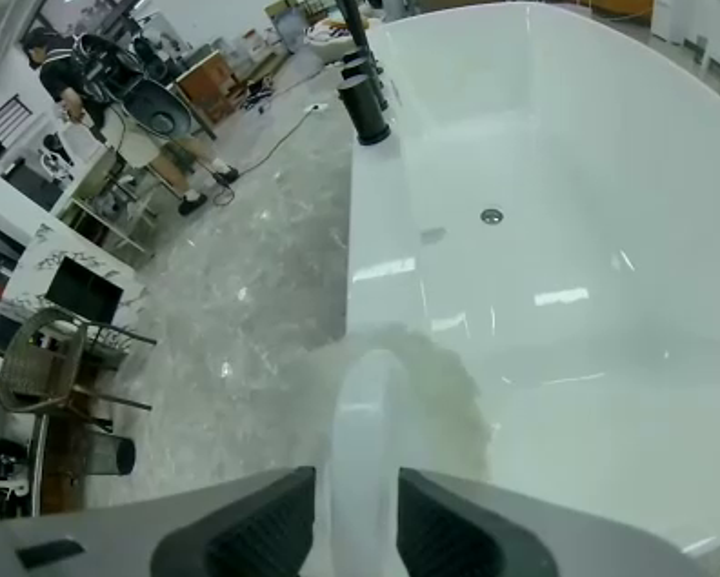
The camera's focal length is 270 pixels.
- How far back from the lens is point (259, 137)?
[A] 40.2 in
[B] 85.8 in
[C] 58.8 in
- B
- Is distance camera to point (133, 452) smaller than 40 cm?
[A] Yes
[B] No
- B
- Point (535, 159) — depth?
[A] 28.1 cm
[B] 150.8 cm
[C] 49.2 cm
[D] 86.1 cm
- D
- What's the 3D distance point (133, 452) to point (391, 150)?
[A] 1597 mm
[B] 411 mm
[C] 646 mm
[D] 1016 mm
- A
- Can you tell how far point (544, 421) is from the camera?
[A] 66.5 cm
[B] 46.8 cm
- B
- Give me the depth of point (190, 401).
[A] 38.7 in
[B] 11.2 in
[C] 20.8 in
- A
